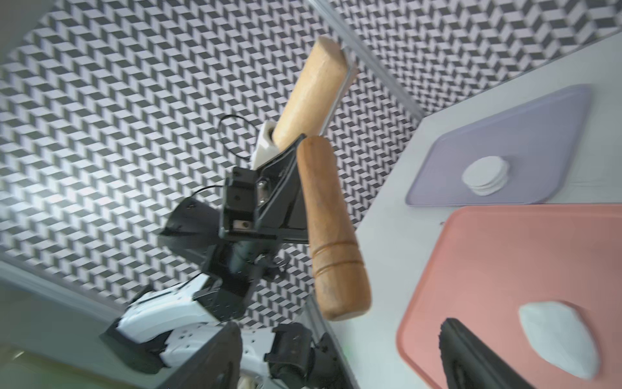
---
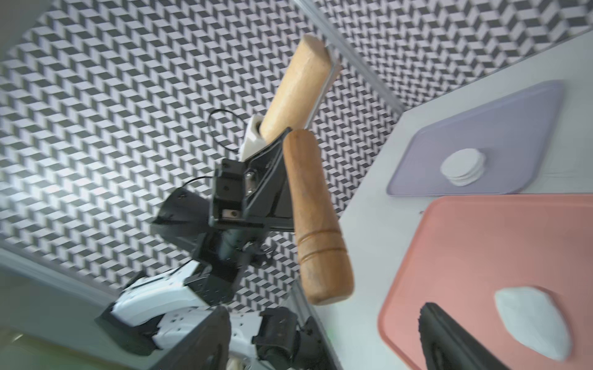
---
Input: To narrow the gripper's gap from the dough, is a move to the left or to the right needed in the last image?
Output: right
